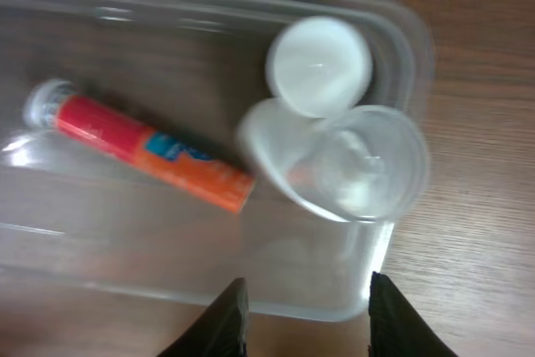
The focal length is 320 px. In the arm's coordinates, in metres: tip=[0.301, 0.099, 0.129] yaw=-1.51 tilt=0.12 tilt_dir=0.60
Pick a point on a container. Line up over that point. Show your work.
Container: pixel (91, 227)
Spot straight below the gripper: (309, 163)
Offset right in the image: about -0.174 m
Offset up in the image: about -0.059 m
Image right, in the arm's axes = (cos(yaw), sin(yaw)) = (cos(-1.51), sin(-1.51)) = (0.061, -0.998)
Image up, in the arm's axes = (-sin(yaw), cos(yaw)) = (0.998, 0.061)
Move = offset right * image right + offset up * image up = -0.174 * (0.061, -0.998) + (-0.059) * (0.998, 0.061) = (-0.069, 0.170) m
New position = tip + move = (0.301, 0.099) + (-0.069, 0.170) = (0.232, 0.269) m
Length of the move = sqrt((-0.069)^2 + 0.170^2) = 0.183 m
Lined up before moving (within 0.02 m)? 0.183 >= 0.02, so no
